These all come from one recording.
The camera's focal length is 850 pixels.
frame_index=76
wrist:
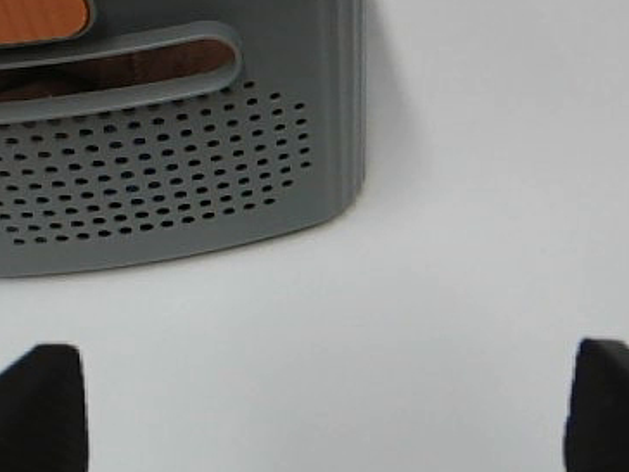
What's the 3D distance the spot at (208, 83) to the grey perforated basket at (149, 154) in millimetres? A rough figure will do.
50
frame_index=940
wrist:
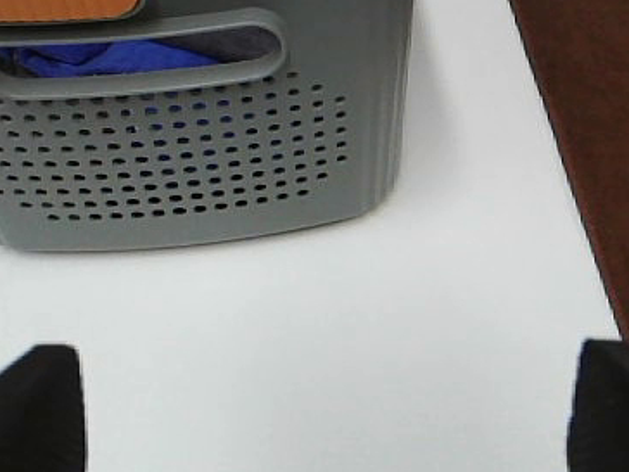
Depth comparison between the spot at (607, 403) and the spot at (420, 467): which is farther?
spot at (420, 467)
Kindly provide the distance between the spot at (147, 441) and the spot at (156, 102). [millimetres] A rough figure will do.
153
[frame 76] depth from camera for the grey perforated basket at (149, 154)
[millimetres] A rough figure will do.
382
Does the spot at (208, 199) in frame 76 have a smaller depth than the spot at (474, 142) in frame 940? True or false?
True.
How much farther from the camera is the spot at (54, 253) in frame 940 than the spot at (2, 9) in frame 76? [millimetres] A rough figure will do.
160
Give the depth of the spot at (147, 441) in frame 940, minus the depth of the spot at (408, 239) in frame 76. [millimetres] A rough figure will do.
-60
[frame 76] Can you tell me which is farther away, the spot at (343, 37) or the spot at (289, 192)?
spot at (289, 192)
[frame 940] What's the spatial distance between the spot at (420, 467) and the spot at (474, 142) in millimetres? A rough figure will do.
197
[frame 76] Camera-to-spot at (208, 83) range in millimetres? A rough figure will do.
352
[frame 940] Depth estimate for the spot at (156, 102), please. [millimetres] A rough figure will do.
361
